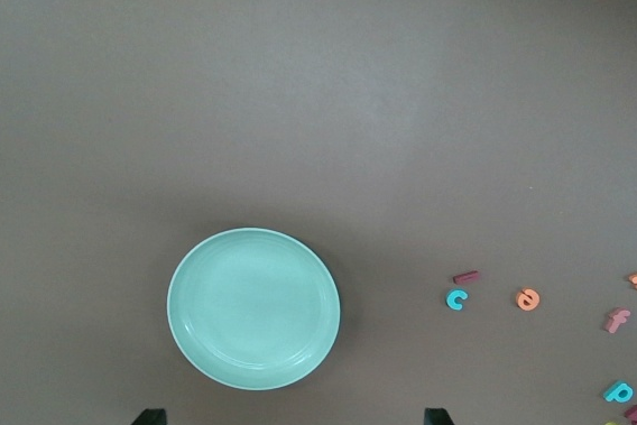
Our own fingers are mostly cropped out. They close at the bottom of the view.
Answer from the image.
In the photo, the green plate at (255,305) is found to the left of the gripper.
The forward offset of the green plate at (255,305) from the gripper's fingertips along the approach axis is 35.0 centimetres.
